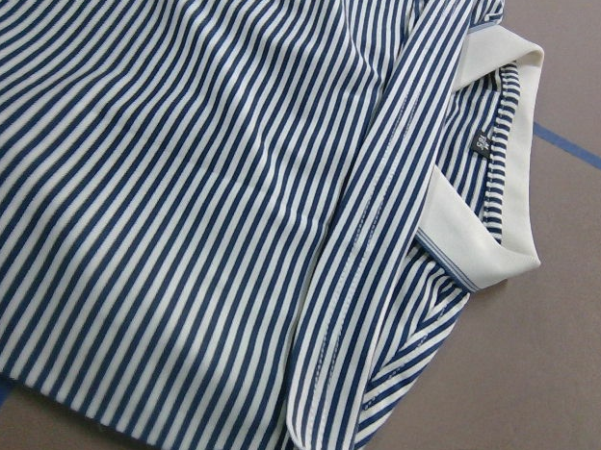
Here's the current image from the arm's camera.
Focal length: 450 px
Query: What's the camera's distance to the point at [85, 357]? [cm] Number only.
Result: 17.6
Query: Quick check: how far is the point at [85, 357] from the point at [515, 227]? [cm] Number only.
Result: 22.7
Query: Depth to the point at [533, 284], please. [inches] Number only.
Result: 10.0
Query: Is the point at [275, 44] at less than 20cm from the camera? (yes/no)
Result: no
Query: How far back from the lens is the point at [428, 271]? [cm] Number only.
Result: 22.6
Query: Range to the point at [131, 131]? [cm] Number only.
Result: 21.3
